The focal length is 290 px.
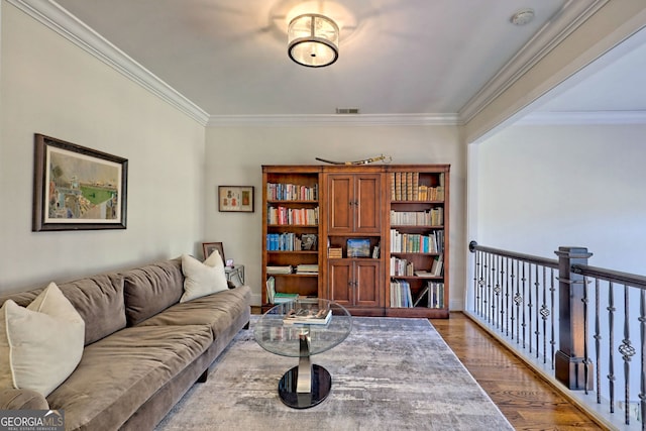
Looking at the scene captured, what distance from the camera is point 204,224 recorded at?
4145 millimetres

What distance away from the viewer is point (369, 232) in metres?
3.64

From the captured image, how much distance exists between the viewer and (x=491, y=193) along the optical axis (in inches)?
151

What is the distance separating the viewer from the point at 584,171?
374cm

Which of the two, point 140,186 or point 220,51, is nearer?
point 220,51

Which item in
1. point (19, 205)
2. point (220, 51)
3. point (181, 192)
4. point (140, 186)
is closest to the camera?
point (19, 205)

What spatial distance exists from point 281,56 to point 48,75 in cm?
166

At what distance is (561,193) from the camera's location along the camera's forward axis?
3.76 metres

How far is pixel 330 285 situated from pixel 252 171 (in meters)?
1.91

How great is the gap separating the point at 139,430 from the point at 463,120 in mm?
4333

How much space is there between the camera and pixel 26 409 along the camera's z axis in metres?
1.13

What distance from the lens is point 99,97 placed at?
7.94 ft

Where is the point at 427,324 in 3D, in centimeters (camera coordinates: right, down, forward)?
(120, 125, 334)

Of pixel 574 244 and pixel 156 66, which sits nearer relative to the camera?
pixel 156 66

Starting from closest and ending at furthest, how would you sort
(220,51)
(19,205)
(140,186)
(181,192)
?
(19,205) < (220,51) < (140,186) < (181,192)

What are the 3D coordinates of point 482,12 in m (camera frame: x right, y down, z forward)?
(1.08, -1.37, 1.96)

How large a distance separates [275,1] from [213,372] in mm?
2697

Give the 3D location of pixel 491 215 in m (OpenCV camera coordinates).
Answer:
(2.21, 0.00, 3.83)

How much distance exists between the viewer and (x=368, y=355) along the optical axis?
8.38ft

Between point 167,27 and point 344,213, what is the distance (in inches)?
98.0

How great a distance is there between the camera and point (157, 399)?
1.60 m

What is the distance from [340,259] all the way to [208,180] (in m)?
2.19

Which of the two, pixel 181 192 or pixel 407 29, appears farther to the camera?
pixel 181 192
